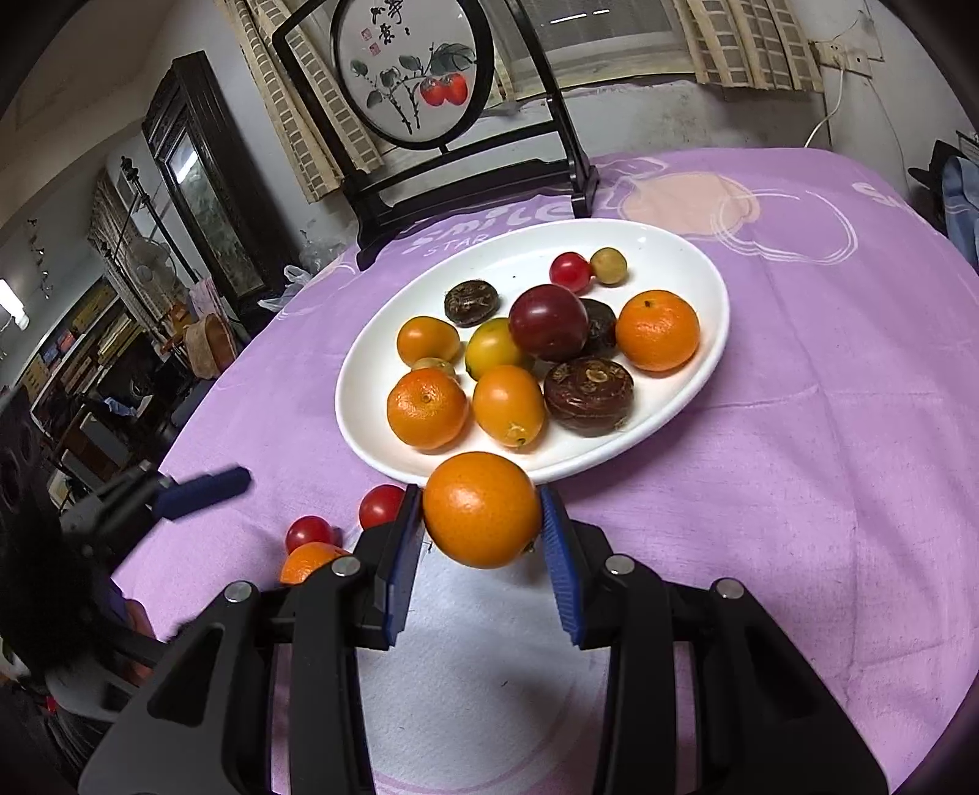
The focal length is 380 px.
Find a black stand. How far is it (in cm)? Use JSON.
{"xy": [573, 175], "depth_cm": 36.5}
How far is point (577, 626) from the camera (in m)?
0.066
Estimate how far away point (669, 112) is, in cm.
68.4
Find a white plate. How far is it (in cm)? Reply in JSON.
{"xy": [514, 260], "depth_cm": 31.5}
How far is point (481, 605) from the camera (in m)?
0.144
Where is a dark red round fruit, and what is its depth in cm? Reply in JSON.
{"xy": [549, 318], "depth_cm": 16.8}
